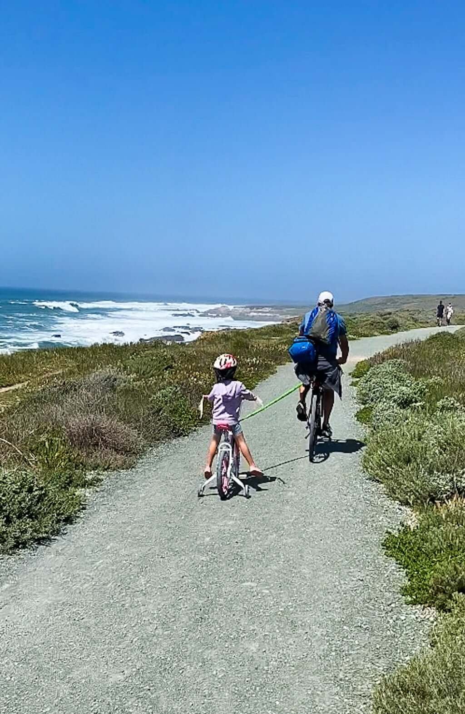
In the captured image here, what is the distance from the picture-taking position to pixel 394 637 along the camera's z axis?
4465mm

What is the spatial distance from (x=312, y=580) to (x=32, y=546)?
8.99 ft

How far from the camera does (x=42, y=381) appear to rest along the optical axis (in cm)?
1727

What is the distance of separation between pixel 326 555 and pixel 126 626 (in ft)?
6.55

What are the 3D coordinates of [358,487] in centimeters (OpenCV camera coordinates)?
(152, 158, 782)

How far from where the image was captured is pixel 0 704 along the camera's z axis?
377cm

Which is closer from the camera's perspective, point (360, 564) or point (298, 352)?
point (360, 564)

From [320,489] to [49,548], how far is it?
10.6ft

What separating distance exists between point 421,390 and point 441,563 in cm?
775

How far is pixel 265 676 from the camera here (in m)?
4.01

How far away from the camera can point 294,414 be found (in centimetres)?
1279

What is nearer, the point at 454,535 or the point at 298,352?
the point at 454,535

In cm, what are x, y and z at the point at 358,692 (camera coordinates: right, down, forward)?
(75, 200, 386)

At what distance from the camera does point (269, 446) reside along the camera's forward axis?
32.9ft

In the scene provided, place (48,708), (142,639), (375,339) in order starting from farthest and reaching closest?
(375,339) > (142,639) > (48,708)

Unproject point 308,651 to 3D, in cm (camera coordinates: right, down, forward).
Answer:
(50, 195, 427)

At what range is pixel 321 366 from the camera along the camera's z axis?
348 inches

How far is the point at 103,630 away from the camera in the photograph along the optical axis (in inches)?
181

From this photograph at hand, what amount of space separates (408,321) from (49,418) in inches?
1809

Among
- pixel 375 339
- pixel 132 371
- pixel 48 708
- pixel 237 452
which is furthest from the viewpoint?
pixel 375 339

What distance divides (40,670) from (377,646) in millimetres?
2215

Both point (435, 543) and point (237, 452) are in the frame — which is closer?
point (435, 543)

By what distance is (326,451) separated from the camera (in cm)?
955
